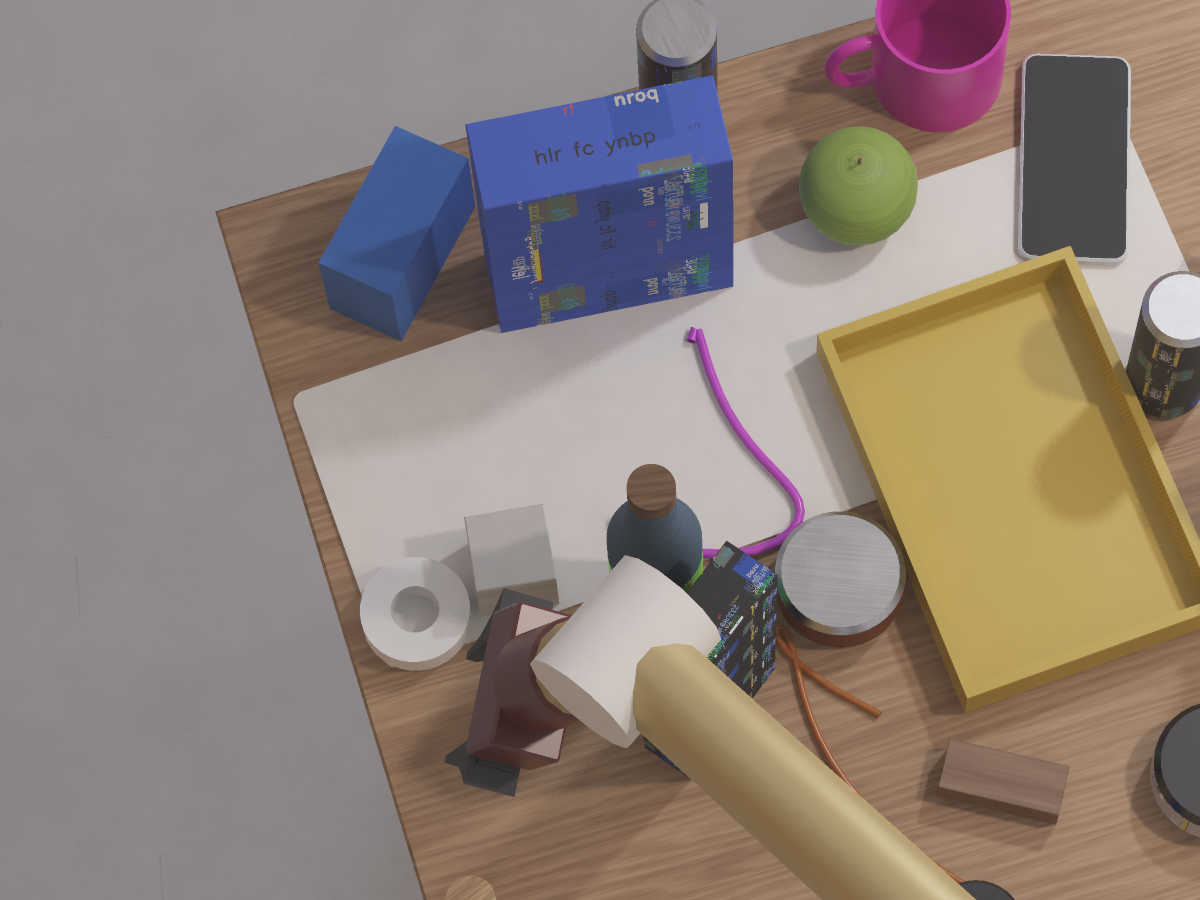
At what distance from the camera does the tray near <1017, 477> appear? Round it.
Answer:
2.7 metres
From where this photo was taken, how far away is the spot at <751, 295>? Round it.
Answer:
2.8 metres
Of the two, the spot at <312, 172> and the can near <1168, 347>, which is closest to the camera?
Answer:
the can near <1168, 347>
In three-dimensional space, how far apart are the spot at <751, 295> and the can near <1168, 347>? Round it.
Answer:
0.3 metres
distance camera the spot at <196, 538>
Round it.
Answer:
3.6 metres
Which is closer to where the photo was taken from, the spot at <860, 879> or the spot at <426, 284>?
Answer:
the spot at <860, 879>
